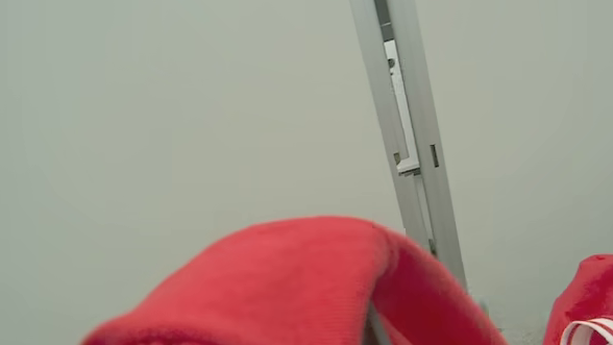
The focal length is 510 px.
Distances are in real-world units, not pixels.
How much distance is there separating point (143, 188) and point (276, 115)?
22.1 cm

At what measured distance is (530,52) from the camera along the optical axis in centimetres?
74.9

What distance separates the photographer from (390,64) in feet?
2.479

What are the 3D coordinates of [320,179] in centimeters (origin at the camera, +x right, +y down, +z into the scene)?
(2.1, 1.3, 76.2)

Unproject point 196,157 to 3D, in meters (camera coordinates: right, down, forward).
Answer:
(-0.158, -0.019, 0.747)

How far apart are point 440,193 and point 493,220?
0.310ft

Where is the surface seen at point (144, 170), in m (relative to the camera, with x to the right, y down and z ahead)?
(-0.234, -0.002, 0.744)

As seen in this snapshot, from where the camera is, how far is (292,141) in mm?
752

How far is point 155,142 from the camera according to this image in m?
0.740

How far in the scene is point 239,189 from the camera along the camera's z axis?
29.76 inches

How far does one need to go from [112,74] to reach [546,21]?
0.611 m

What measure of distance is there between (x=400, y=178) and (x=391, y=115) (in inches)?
3.72

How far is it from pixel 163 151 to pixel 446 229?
0.439 m

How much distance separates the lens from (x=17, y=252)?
747mm

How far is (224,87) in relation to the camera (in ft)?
2.417

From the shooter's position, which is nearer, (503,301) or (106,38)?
(106,38)

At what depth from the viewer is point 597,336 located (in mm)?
346

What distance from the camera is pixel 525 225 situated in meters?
0.784

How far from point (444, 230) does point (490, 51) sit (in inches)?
10.48
